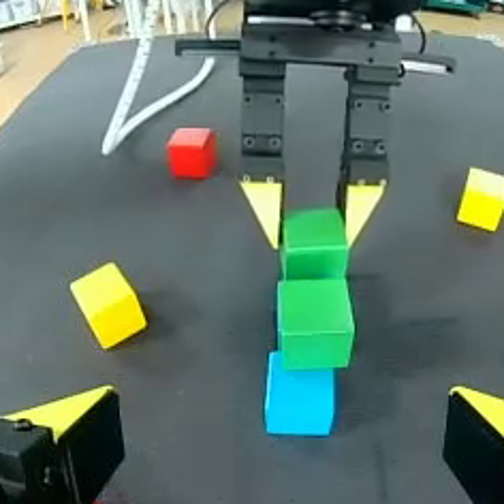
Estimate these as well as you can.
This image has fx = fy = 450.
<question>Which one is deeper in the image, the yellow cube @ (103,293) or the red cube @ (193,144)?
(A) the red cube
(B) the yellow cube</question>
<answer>A</answer>
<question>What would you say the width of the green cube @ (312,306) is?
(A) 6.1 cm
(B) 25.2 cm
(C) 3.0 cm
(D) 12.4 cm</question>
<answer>C</answer>
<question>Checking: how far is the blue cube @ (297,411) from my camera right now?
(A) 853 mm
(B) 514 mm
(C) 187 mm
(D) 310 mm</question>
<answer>C</answer>
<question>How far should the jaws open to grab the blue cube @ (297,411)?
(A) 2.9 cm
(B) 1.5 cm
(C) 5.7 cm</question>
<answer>A</answer>
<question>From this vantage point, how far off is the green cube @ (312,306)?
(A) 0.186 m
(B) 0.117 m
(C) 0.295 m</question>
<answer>A</answer>
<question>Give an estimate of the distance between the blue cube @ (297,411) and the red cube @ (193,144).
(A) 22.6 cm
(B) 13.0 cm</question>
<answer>A</answer>
